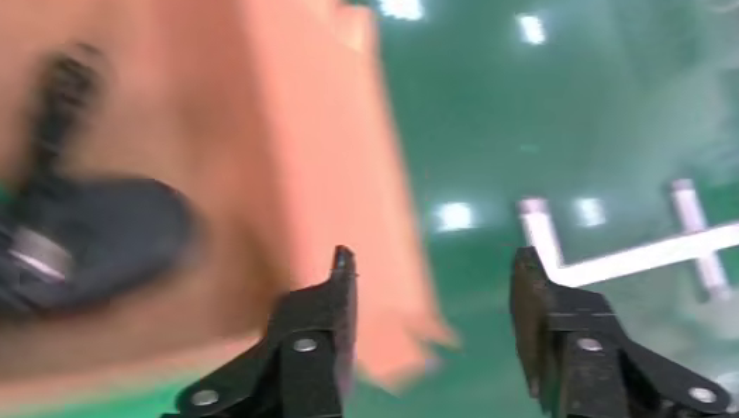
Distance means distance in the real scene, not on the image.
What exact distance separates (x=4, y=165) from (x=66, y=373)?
0.106 m

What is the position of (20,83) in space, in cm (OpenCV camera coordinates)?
(-17.8, -6.4, 32.6)

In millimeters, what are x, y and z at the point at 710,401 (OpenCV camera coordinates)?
(57, 32, 97)

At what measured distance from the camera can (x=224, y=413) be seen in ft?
0.323

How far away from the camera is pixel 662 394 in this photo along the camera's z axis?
0.325ft

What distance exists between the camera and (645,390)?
10.4 cm

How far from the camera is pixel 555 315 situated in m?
0.120

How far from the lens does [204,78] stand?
1.289ft

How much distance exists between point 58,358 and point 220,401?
227 millimetres

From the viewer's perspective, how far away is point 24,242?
0.287m

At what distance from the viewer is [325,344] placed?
0.115m

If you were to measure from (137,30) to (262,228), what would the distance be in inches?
5.40

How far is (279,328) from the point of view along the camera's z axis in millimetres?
122

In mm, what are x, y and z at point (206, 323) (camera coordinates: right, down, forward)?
(-89, 63, 337)

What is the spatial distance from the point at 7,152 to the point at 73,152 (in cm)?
3.0

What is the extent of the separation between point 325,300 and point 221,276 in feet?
0.764

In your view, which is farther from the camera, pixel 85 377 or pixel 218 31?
pixel 218 31

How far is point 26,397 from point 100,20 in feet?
0.689

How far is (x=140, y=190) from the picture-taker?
0.328 meters
